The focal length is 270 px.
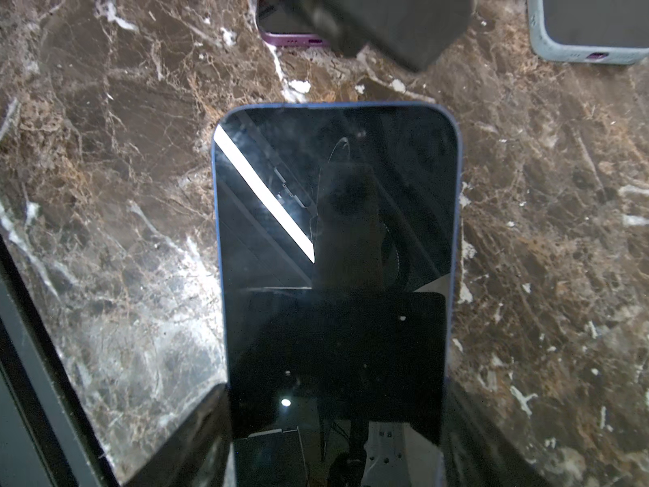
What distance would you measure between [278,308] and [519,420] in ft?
0.45

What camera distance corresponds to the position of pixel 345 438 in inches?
3.73

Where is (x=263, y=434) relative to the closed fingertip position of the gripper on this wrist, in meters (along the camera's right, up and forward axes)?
(-0.025, -0.012, 0.001)

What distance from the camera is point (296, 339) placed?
0.297ft

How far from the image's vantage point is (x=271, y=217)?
0.281ft

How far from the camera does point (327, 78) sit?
16.2 centimetres

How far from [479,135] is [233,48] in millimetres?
155

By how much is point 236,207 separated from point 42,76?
0.18 m

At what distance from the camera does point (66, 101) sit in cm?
16.5

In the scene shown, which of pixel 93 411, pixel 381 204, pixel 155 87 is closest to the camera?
pixel 381 204

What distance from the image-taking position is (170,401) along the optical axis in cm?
14.0

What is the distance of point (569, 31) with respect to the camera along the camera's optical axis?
6.03 inches

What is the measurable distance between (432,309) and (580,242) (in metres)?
0.13

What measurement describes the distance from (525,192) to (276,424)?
167 millimetres

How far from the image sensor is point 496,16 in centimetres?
16.6

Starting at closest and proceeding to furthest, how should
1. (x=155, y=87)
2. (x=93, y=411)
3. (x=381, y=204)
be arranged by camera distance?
(x=381, y=204), (x=93, y=411), (x=155, y=87)

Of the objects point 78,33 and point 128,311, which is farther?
point 78,33

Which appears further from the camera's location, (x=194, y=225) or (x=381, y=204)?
(x=194, y=225)

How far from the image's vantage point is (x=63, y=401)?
14.1 centimetres

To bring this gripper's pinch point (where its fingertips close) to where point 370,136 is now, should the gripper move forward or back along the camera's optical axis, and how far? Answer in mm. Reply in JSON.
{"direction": "back", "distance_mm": 17}

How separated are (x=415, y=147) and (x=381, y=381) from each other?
0.233 ft

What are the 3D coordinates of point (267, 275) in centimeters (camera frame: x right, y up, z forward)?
(-1.8, -1.0, 8.8)

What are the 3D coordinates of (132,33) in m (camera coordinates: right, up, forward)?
(-0.116, 0.119, 0.170)

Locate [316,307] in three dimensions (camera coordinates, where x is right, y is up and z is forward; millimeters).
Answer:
(-2, -19, 89)

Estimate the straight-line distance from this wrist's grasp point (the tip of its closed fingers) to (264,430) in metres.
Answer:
0.03

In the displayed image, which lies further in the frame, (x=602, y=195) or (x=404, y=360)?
(x=602, y=195)

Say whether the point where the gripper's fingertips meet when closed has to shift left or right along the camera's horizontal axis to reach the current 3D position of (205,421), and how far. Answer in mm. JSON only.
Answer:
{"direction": "left", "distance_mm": 37}
